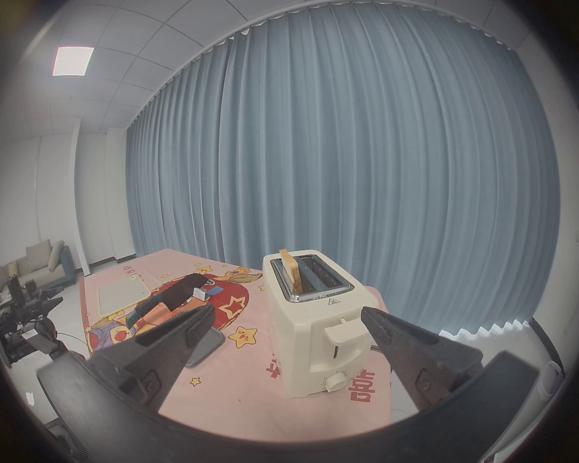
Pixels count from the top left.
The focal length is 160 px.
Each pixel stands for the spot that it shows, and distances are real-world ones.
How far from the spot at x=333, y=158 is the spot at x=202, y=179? roughly 43.7 inches
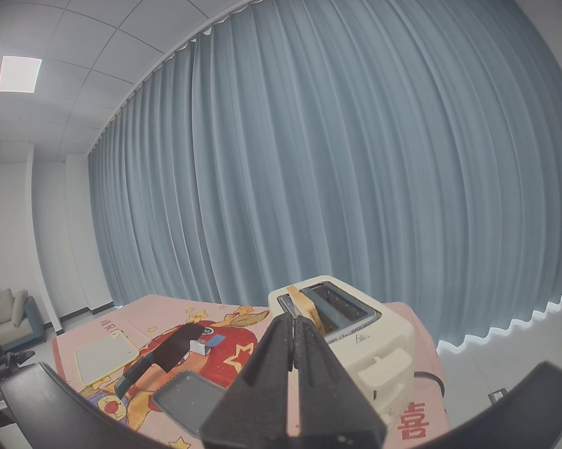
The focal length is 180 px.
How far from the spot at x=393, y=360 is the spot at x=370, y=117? roughly 39.9 inches
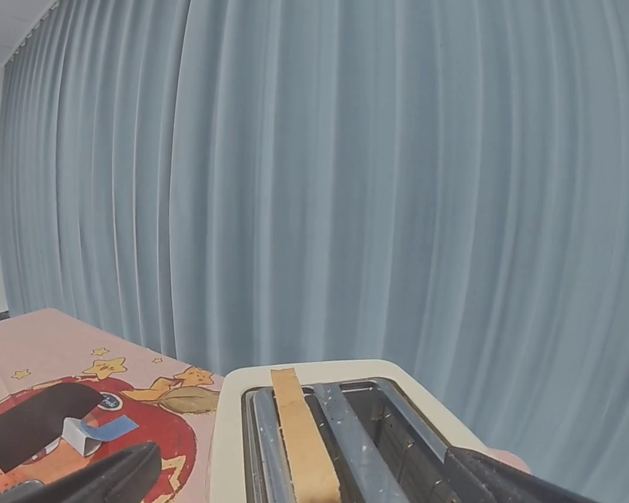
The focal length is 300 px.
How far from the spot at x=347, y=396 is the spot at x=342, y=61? roughly 35.9 inches
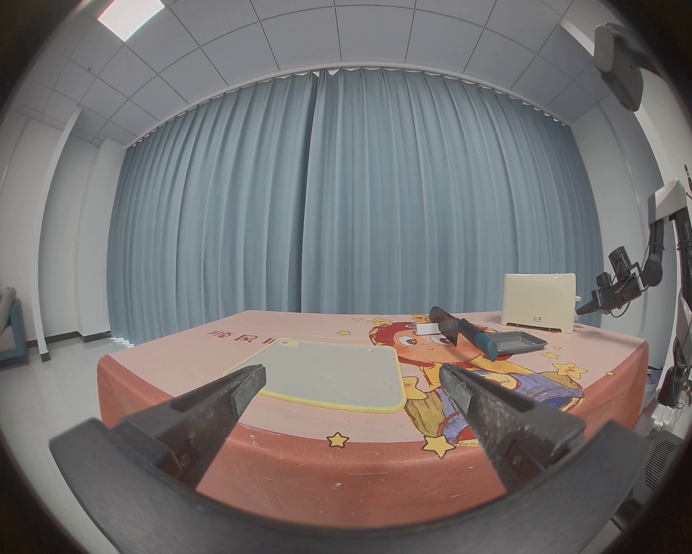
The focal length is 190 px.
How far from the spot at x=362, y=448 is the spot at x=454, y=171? roughly 60.4 inches
